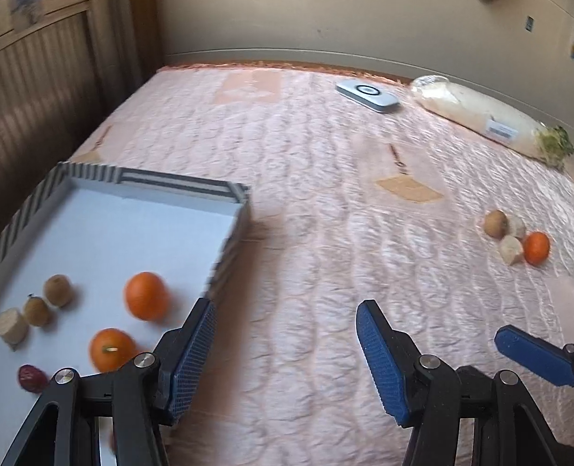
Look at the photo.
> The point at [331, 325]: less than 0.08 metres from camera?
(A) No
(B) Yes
A
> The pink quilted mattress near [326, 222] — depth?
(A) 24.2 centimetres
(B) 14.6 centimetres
A
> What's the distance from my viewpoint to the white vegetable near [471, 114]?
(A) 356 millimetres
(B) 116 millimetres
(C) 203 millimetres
A
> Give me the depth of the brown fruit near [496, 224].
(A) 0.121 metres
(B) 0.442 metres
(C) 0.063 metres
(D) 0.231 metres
D
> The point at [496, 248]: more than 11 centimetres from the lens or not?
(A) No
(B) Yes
B
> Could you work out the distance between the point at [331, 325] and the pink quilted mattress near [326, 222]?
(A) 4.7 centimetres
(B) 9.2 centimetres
B
